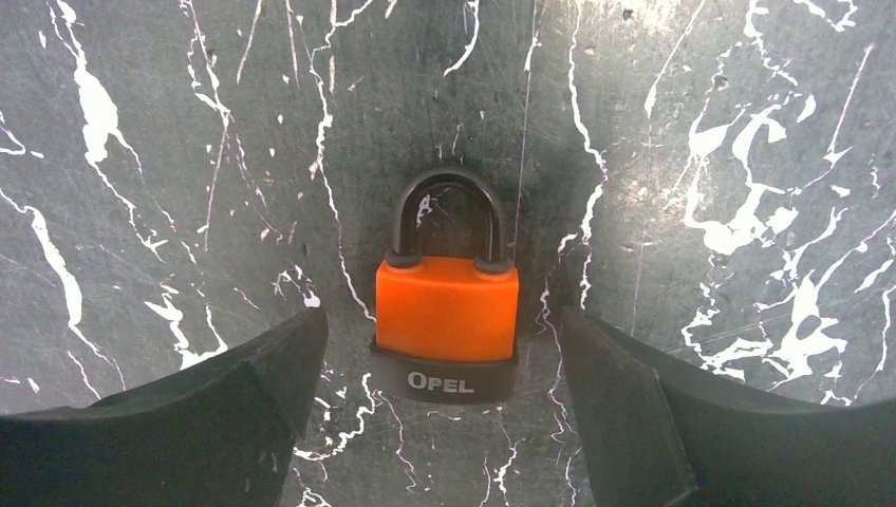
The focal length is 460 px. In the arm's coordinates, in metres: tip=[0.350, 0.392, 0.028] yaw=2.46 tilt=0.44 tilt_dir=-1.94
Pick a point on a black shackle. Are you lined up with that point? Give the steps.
Black shackle: at (449, 176)
Where the gripper would land: (443, 316)
Gap right in the picture ≈ 0.002 m
Gap up in the picture ≈ 0.047 m
Picture right, in the arm's axes = (cos(yaw), sin(yaw)) = (cos(2.46), sin(2.46)) = (-0.777, 0.630)
Picture up, in the arm's axes = (-sin(yaw), cos(yaw)) = (-0.630, -0.777)
Move = gap right × picture right + gap up × picture up = 0.002 × (-0.777, 0.630) + 0.047 × (-0.630, -0.777) = (-0.031, -0.035) m
Goal = tip + move = (0.350, 0.392) + (-0.031, -0.035) = (0.319, 0.357) m
Distance to move = √((-0.031)² + (-0.035)²) = 0.047 m
Lined up (within 0.02 m)? 0.047 ≥ 0.02, so no
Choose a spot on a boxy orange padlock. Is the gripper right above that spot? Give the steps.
Boxy orange padlock: at (443, 348)
Where the gripper would land: (443, 316)
Gap right in the picture ≈ 0.002 m
Gap up in the picture ≈ -0.001 m
Picture right, in the arm's axes = (cos(yaw), sin(yaw)) = (cos(2.46), sin(2.46)) = (-0.777, 0.630)
Picture up, in the arm's axes = (-sin(yaw), cos(yaw)) = (-0.630, -0.777)
Move = gap right × picture right + gap up × picture up = 0.002 × (-0.777, 0.630) + (-0.001) × (-0.630, -0.777) = (-0.001, 0.002) m
Goal = tip + move = (0.350, 0.392) + (-0.001, 0.002) = (0.349, 0.394) m
Distance to move = √((-0.001)² + 0.002²) = 0.002 m
Lined up (within 0.02 m)? 0.002 < 0.02, so yes
